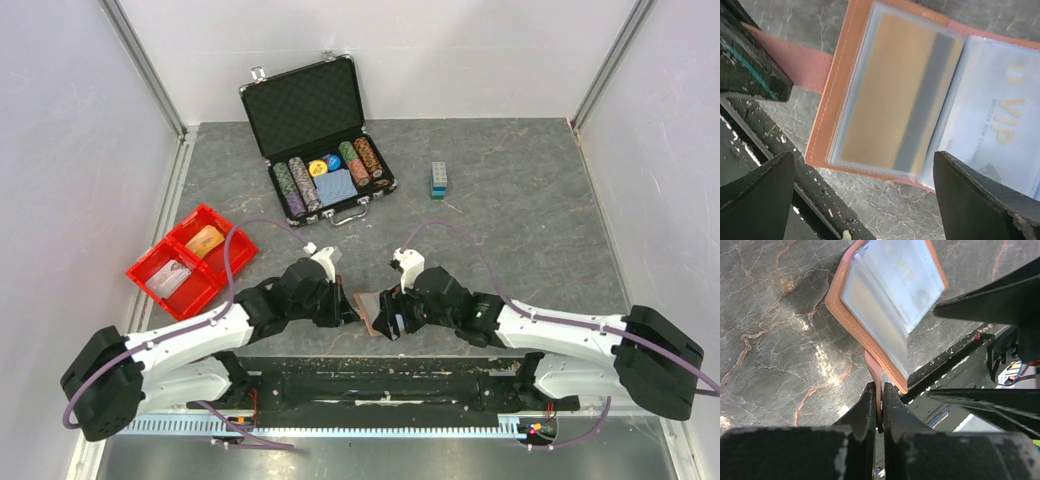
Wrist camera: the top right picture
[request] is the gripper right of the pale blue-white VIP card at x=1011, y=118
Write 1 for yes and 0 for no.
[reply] 0
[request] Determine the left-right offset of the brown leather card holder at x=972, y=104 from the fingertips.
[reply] 63mm to the right
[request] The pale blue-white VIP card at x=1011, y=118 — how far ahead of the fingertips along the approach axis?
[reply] 30mm
